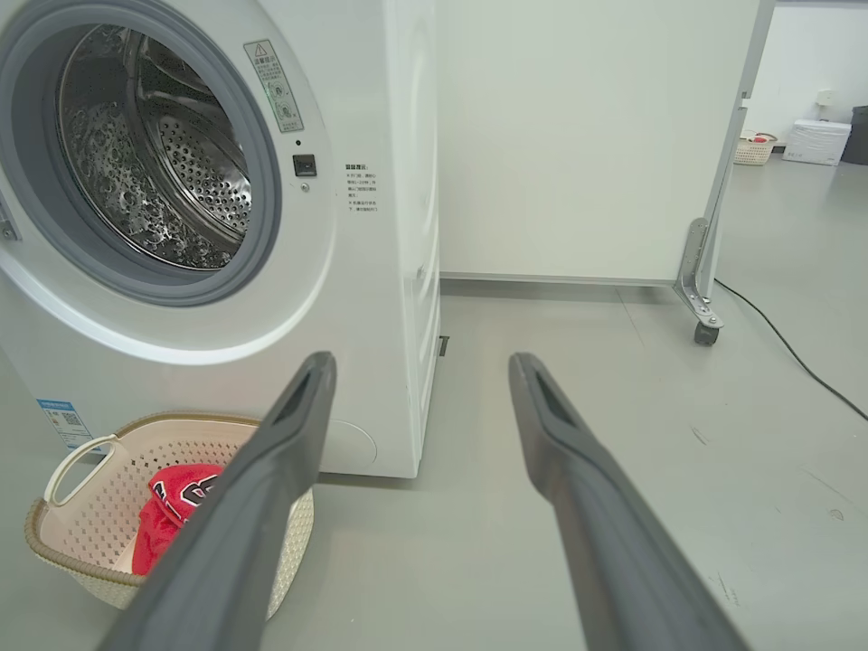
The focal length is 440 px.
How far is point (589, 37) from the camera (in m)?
0.807
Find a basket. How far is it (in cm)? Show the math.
Location: (81, 527)
Opposite edges: (67, 571), (181, 414)
Size in pixels = sqrt((181 - 67)^2 + (571 - 414)^2) = 194 px
Physical size ≈ 21.7 cm
Distance = focal length * physical size / size in pixels = 440 * 21.7 / 194 = 49.2 cm
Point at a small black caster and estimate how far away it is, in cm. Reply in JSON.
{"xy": [704, 333], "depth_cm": 91.4}
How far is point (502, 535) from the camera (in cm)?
58.4
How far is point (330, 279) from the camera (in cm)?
46.5
